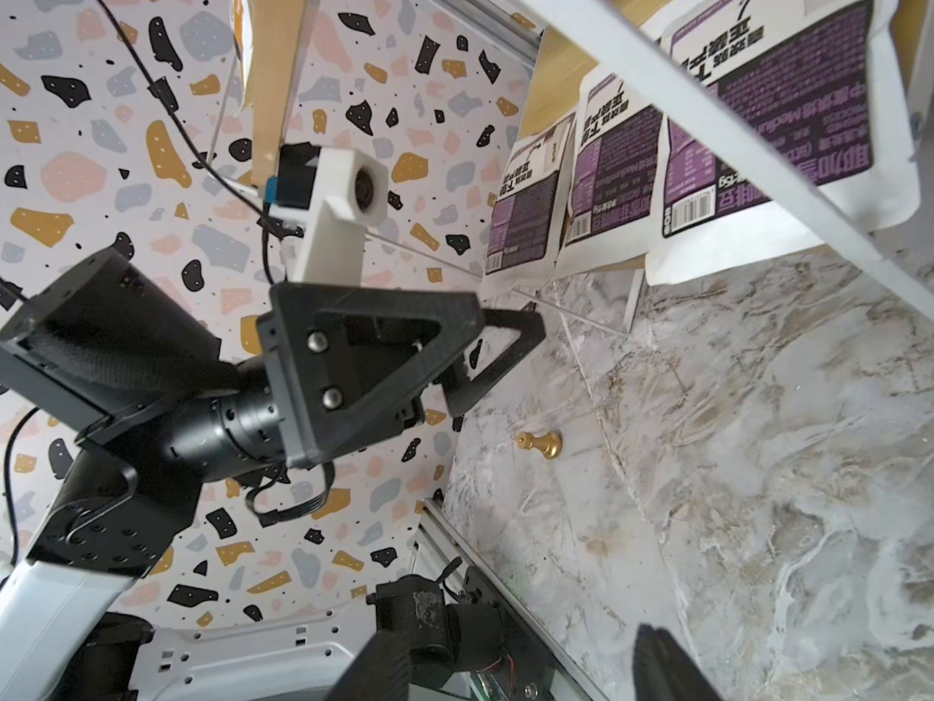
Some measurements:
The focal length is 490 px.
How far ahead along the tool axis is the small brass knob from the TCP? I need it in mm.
384 mm
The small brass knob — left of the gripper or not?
no
